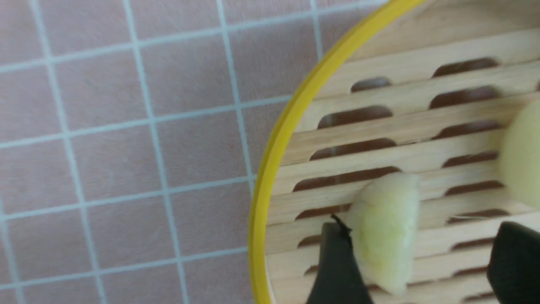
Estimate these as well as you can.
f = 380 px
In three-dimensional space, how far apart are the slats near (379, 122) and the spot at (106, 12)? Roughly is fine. 157 millimeters
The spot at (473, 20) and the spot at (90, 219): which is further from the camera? the spot at (90, 219)
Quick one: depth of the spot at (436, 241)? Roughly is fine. 192 millimeters
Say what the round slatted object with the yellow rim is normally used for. Steaming or holding food
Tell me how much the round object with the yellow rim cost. I can't tell its price from the photo.
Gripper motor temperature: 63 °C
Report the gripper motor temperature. The gripper motor temperature is 63 °C.
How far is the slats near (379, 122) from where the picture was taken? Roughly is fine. 187 millimeters
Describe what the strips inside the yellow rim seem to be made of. They seem to be made of wood or bamboo.
